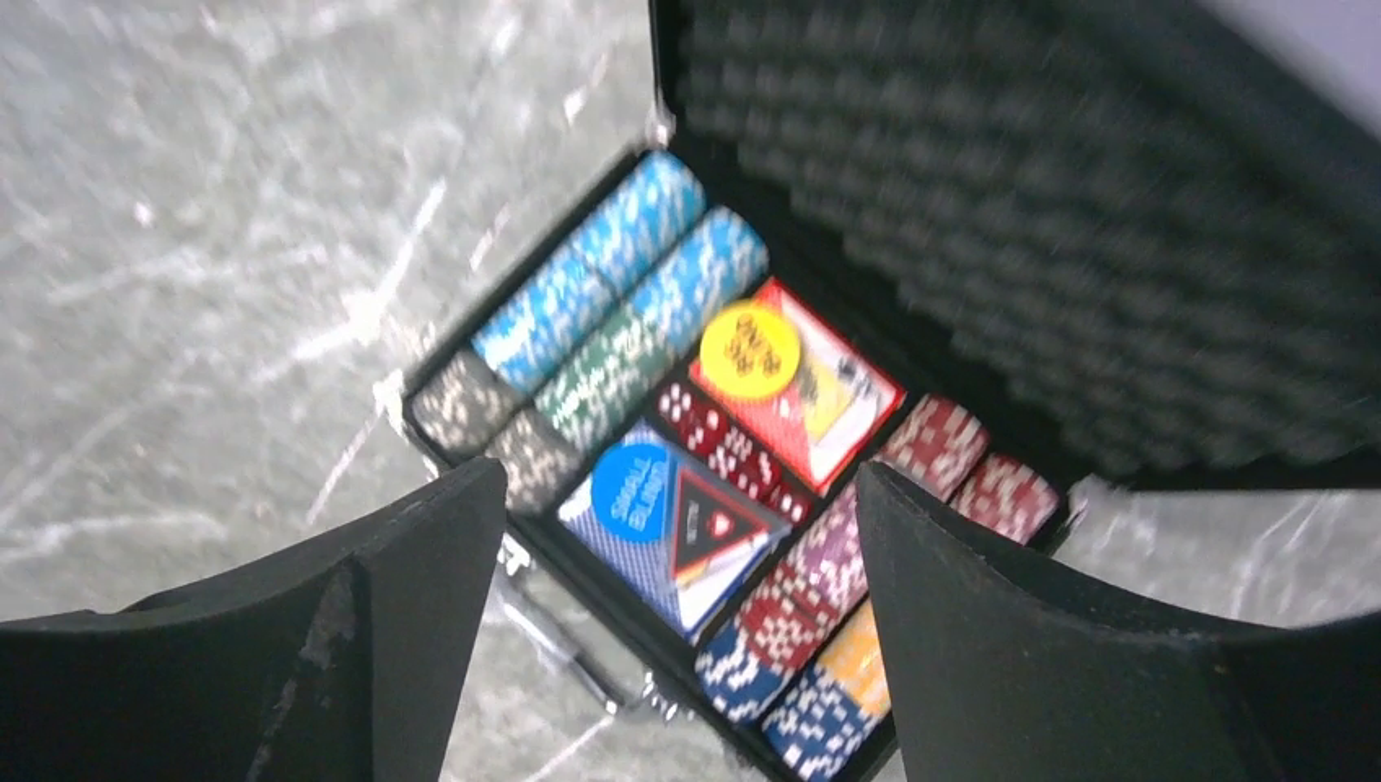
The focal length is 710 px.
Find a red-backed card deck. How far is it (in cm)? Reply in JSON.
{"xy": [818, 422], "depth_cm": 35.8}
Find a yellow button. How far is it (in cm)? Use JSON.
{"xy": [749, 342], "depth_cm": 35.7}
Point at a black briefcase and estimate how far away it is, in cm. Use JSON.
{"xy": [1047, 199], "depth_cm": 22.7}
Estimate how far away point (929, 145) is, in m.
0.249
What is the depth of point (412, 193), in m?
0.405
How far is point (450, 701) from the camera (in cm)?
11.8
